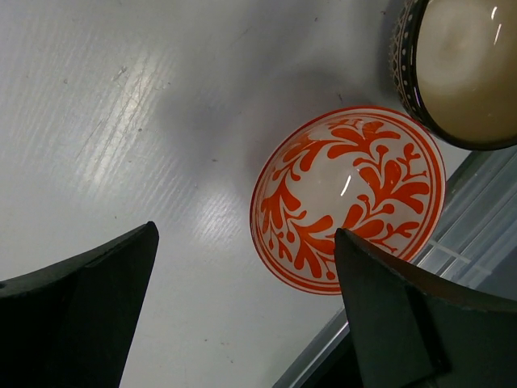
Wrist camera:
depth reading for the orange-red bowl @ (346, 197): 224 mm
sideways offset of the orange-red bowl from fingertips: right by 69 mm
